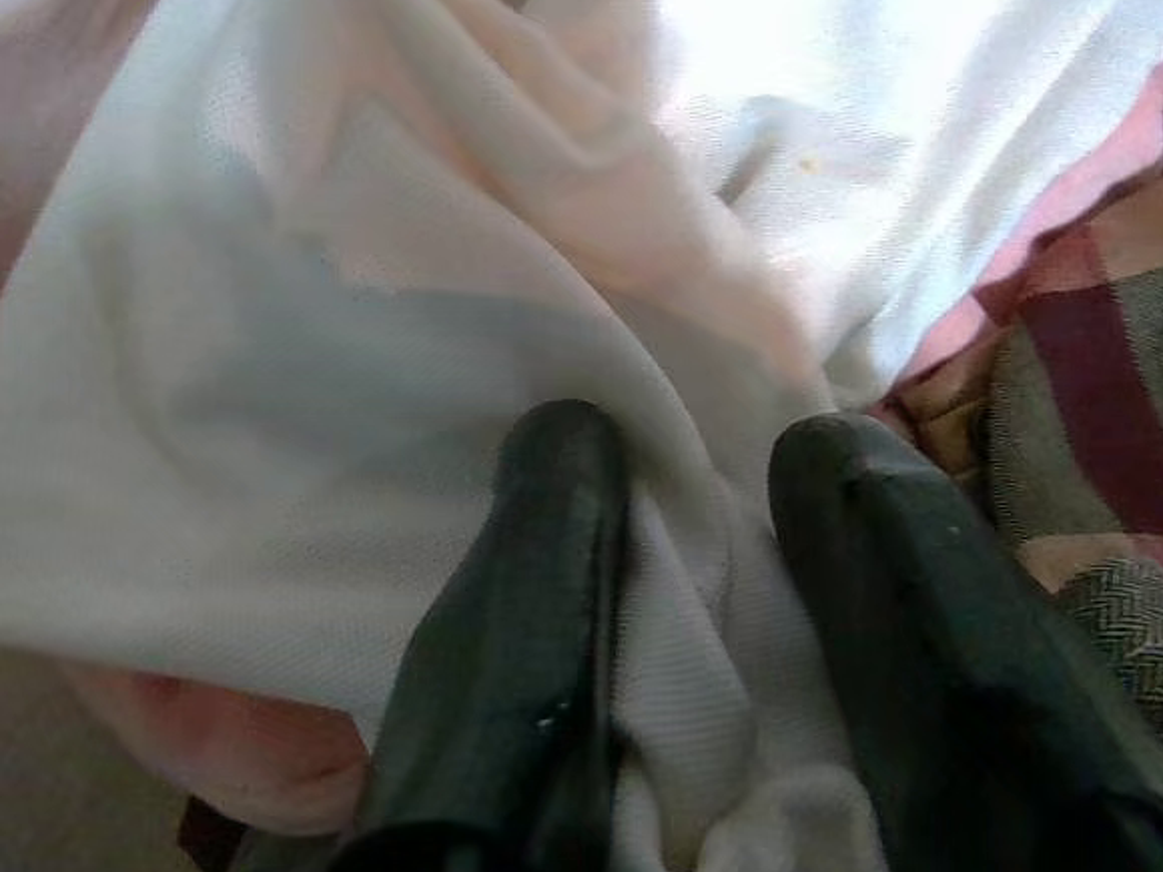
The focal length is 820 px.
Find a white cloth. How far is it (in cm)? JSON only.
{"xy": [416, 179], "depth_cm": 9.4}
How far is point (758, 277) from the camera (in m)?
0.107
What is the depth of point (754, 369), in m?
0.106
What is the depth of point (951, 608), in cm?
6.1
